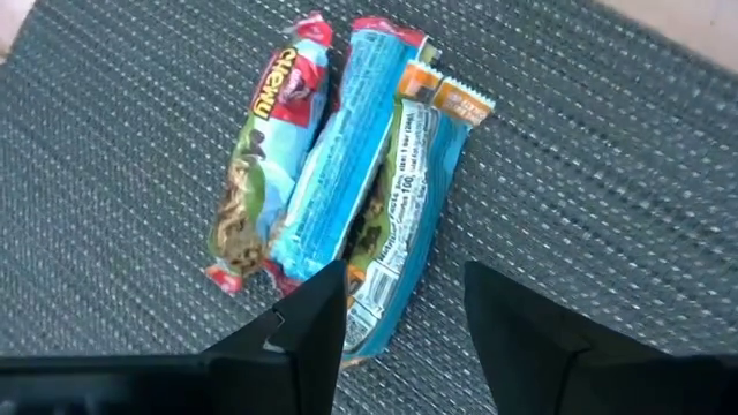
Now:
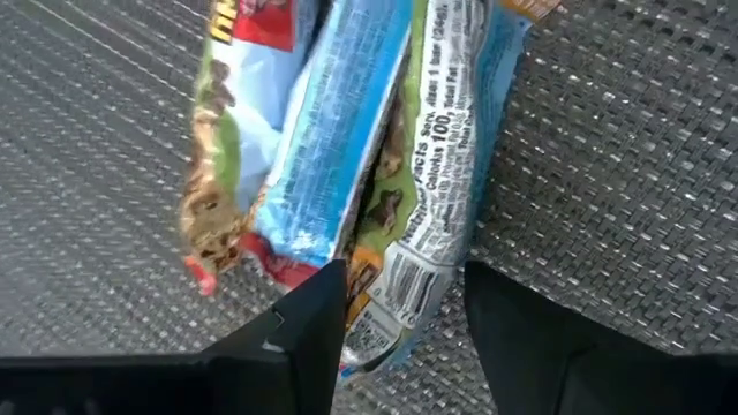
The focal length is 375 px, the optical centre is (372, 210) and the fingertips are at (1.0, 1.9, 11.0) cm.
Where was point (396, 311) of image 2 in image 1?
[373, 308]
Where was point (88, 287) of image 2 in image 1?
[103, 283]
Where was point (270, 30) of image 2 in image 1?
[295, 113]
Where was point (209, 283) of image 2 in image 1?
[229, 285]
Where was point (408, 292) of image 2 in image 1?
[381, 294]
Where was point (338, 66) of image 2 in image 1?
[342, 142]
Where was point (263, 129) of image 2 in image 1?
[283, 178]
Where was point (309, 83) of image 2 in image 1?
[321, 152]
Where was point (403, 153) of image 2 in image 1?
[383, 200]
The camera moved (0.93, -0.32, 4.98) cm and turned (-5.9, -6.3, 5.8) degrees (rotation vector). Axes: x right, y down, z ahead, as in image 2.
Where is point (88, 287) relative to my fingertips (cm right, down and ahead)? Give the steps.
Same point in image 1: (103, 283)
Lens distortion: small
Without the rotation = (103, 283) rotated by (5.9, 6.3, -5.8) degrees = (171, 263)
Shift in x = 171 - 88 = 83 px
Pixels from centre = 171 - 372 = -201 px
Depth = (focal length * move right - pixels from centre * move ahead) / shift = (375 * 0.93 - (-201) * 4.98) / 83 = (348.75 - (-1000.98)) / 83 = 1349.73 / 83 = 16.3 cm
Right of the camera: about -12.5 cm
Down from the camera: about 3.4 cm
Offset = (right, down, depth) - fingertips = (-12.5, 3.4, 16.3) - (1.0, 1.9, 11.0) = (-13.5, 1.5, 5.3) cm
Between the fingers? no
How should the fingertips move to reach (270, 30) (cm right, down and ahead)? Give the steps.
Same point in image 1: (295, 113)
Lens distortion: small
Without the rotation = (295, 113) rotated by (5.9, 6.3, -5.8) degrees = (324, 79)
Shift in x = 324 - 270 = 54 px
Pixels from centre = 324 - 372 = -48 px
Depth = (focal length * move right - pixels from centre * move ahead) / shift = (375 * 0.93 - (-48) * 4.98) / 54 = (348.75 - (-239.04)) / 54 = 587.79 / 54 = 10.9 cm
Right of the camera = (x - centre x) * depth / focal length = (270 - 372) * 10.9 / 375 = -3.0 cm
Down from the camera = (y - centre y) * depth / focal length = (30 - 210) * 10.9 / 375 = -5.2 cm
Offset = (right, down, depth) - fingertips = (-3.0, -5.2, 10.9) - (1.0, 1.9, 11.0) = (-4.0, -7.1, -0.1) cm
Between the fingers? no
